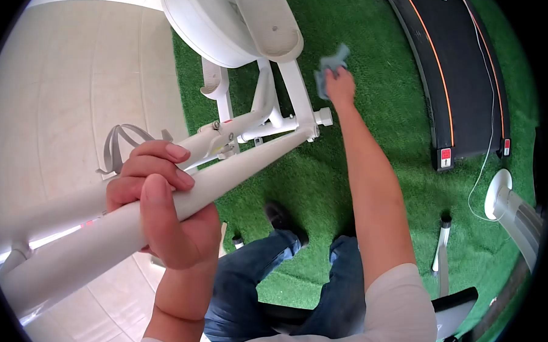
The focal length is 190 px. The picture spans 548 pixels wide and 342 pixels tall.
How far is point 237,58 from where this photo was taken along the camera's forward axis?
19.23 inches

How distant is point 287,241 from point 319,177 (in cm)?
29.2

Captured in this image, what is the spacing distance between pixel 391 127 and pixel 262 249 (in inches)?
25.83

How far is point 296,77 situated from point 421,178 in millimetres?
611

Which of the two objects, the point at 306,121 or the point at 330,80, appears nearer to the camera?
the point at 330,80

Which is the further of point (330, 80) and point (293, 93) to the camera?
point (293, 93)

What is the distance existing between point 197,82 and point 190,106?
0.492 feet

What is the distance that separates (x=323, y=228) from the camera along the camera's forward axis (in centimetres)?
81.6

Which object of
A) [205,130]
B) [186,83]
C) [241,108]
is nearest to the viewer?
[205,130]

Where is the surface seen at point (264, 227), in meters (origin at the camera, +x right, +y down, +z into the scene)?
(-0.049, 0.300, 0.962)

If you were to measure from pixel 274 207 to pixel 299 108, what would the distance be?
1.629ft

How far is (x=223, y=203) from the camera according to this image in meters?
1.099

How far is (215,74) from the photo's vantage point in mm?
653

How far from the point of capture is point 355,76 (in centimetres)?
60.3

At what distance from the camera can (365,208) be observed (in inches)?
11.06

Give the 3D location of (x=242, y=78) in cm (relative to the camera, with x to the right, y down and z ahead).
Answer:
(-14.1, -42.8, 78.7)

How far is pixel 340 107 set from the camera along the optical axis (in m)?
0.398

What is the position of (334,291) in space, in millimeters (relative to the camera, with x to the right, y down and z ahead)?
(140, 269, 342)

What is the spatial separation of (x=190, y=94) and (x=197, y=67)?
166 millimetres

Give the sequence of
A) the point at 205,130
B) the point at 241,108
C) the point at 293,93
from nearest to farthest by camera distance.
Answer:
the point at 205,130 < the point at 293,93 < the point at 241,108

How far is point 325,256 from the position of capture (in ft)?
2.821

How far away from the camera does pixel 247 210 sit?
0.991 metres
